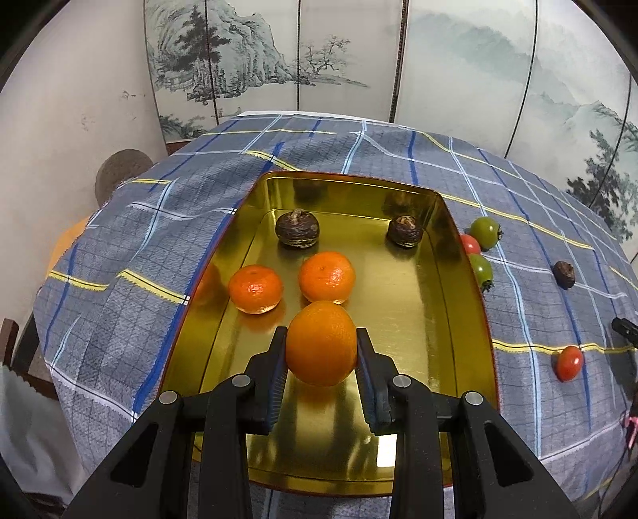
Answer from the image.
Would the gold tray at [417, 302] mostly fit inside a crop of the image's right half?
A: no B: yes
B
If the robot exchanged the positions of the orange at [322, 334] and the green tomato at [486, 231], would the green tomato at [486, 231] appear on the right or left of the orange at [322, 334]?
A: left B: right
A
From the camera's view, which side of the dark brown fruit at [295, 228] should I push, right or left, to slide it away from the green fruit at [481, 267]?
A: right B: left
A
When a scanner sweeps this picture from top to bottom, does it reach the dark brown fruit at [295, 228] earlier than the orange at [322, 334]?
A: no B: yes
B
